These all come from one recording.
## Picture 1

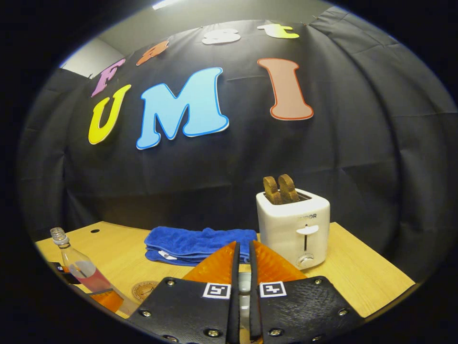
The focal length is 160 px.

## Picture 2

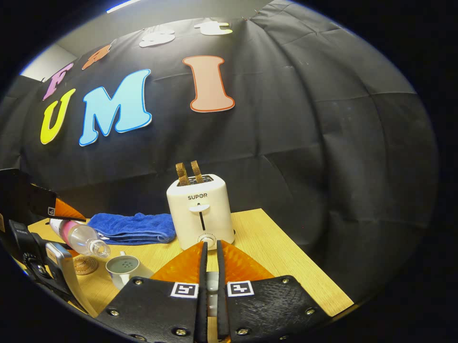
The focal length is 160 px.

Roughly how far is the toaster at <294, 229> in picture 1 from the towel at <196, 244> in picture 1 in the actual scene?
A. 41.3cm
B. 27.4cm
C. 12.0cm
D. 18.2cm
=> B.
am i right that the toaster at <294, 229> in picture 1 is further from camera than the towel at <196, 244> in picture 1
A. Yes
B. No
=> B.
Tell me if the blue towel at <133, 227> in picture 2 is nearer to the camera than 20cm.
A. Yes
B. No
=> B.
